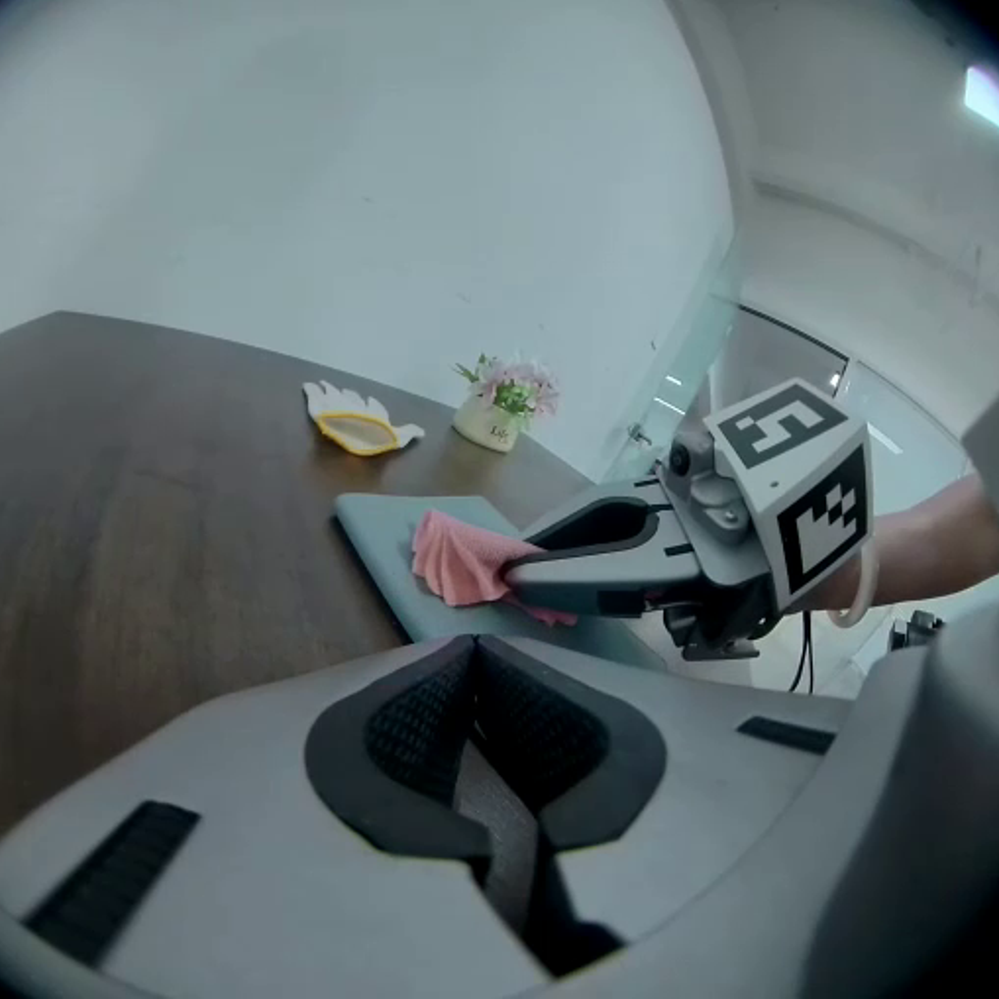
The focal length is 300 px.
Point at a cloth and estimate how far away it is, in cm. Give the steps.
Location: (460, 560)
Edges: (487, 601), (509, 536)
Apparent size = √((509 − 487)² + (601 − 536)²) = 69 px
Actual size ≈ 3.9 cm
Depth = focal length × actual size ÷ apparent size = 300 × 3.9 ÷ 69 = 17.0 cm
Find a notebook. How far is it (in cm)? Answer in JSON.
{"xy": [377, 528], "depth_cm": 18.0}
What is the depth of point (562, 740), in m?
0.065
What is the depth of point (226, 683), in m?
0.080
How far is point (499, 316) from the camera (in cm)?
70.4
